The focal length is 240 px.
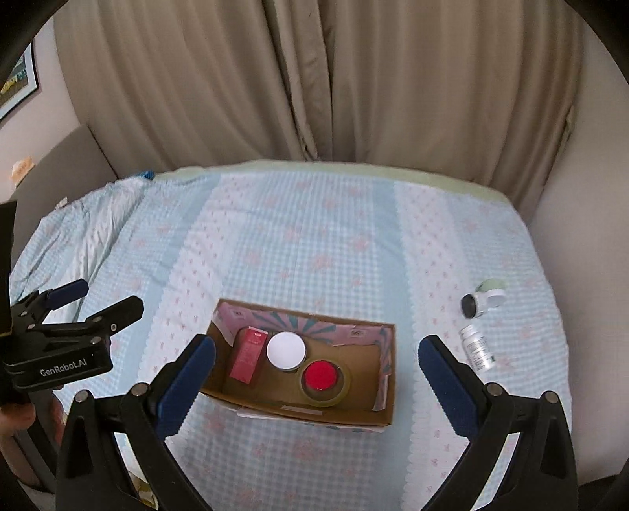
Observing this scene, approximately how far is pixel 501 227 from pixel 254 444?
0.867 m

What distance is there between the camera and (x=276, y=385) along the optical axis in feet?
1.317

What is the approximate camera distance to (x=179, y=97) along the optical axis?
60.5cm

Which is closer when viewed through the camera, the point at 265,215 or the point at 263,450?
the point at 263,450

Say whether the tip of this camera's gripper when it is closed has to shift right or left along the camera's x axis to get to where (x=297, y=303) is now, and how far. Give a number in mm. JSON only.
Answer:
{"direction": "left", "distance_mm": 36}

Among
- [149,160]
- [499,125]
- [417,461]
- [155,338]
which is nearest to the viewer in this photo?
[417,461]

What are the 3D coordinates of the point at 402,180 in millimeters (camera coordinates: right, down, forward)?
(285, -275, 717)

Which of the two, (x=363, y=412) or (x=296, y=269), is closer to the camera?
(x=363, y=412)

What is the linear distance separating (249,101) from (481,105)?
0.788 m

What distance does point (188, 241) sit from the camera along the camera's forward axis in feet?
1.996

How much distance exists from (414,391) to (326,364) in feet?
0.594

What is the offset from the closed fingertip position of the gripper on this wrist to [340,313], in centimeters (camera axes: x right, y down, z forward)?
(5.2, 6.1, 35.4)

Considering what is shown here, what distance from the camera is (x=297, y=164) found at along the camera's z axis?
2.589 feet

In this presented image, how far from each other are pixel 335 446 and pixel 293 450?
74 mm

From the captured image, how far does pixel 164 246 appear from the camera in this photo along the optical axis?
604mm

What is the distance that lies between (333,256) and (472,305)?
13.20 inches

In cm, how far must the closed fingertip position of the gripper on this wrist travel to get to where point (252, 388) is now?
35.1

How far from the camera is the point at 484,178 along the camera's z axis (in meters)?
0.741

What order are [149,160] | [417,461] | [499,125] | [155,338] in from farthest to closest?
[149,160] → [499,125] → [155,338] → [417,461]

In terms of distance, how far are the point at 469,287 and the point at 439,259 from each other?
105 mm

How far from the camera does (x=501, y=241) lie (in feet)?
1.846

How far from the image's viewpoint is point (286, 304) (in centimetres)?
49.6

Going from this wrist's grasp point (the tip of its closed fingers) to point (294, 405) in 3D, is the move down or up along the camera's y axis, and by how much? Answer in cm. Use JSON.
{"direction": "down", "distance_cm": 21.1}

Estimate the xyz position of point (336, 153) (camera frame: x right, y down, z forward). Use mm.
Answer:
(85, -429, 857)

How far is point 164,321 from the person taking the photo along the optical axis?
1.568ft

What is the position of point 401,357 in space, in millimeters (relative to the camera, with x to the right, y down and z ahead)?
(168, 178, 425)

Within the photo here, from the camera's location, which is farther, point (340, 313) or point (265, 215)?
point (265, 215)
